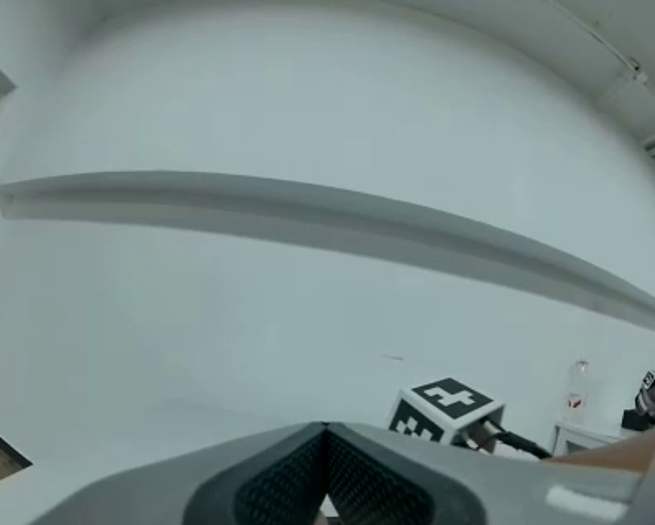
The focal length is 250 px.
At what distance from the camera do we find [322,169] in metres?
0.755

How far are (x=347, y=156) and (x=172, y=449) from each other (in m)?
0.887

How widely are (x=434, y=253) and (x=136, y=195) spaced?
117.6 centimetres

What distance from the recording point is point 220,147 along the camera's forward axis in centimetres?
75.2

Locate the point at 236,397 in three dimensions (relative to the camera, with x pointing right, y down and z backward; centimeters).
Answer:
(-29.6, 43.1, -70.1)

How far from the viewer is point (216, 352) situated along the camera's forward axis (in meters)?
0.735

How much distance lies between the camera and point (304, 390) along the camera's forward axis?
0.730 metres

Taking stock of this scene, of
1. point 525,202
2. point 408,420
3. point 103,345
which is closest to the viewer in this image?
point 408,420

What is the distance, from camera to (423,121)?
86.3 centimetres

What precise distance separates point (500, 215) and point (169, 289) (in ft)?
3.885

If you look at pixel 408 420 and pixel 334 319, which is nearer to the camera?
pixel 408 420

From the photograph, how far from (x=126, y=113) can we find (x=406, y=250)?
123.6 centimetres

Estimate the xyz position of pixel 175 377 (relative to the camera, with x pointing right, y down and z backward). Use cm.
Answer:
(-51.2, 37.4, -69.6)

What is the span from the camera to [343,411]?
0.720m

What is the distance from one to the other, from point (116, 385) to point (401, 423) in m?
1.001

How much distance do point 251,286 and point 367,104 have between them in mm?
775

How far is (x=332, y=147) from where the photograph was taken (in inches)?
30.80

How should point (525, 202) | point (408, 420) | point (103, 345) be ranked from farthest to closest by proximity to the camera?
point (525, 202) → point (103, 345) → point (408, 420)

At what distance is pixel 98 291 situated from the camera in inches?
29.20

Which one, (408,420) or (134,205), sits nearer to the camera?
(408,420)

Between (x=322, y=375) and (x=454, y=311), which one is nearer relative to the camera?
(x=322, y=375)

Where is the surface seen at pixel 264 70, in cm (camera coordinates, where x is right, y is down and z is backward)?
(-24.3, -78.1, -87.7)

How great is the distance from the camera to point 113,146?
737 mm
